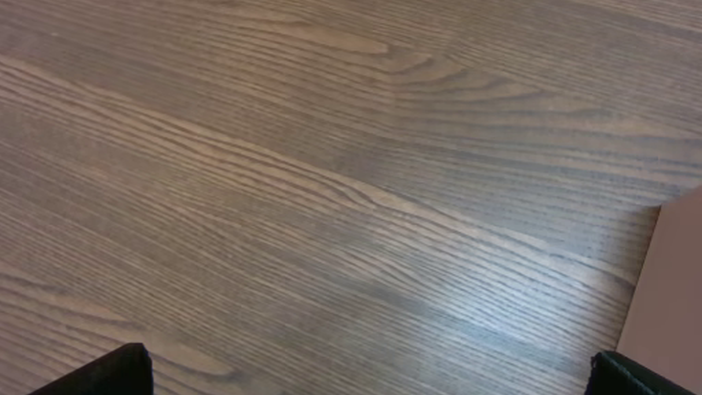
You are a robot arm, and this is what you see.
You're trying to reach the box located at <676, 329>. Move left or right?
A: left B: right
B
Along the gripper's pointing direction, how far is the fingertip plane from the box located at <676, 329>?
A: 11.7 cm B: 41.2 cm C: 21.9 cm
A
